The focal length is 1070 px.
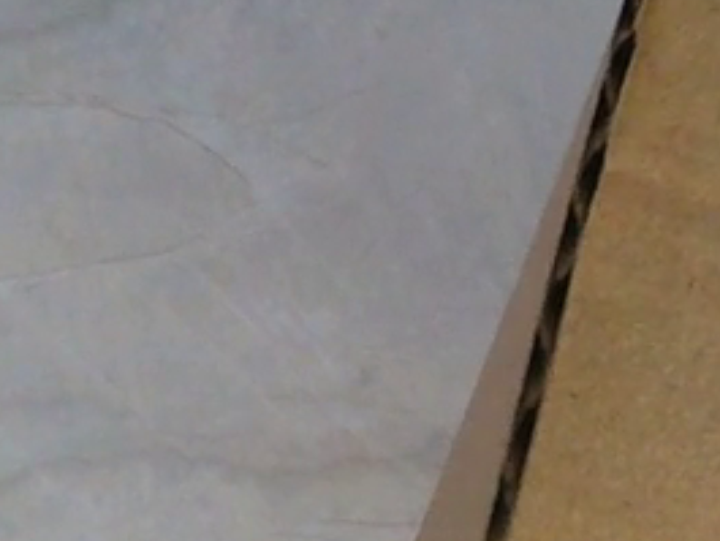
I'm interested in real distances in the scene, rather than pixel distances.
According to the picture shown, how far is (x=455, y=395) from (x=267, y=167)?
0.222 feet

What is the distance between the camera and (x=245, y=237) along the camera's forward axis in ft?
0.797

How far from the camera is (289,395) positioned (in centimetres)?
23.3

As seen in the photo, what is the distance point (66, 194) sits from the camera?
24.9cm

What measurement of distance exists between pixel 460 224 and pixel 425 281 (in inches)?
0.61

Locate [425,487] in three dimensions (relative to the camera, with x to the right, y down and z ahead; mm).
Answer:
(14, 47, 226)

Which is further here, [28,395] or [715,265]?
[28,395]

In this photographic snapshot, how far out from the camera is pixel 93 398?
23.5cm

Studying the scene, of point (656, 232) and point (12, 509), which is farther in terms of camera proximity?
point (12, 509)

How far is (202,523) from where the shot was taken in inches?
8.90

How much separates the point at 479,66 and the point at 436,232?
0.136 ft

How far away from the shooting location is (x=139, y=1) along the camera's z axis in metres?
0.261

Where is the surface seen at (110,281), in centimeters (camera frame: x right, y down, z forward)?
(-5.6, 0.3, 24.2)

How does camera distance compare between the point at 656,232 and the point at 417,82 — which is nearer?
the point at 656,232

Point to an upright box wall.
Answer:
(525,403)

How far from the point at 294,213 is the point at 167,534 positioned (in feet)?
0.250

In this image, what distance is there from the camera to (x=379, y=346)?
234mm

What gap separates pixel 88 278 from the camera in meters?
0.243
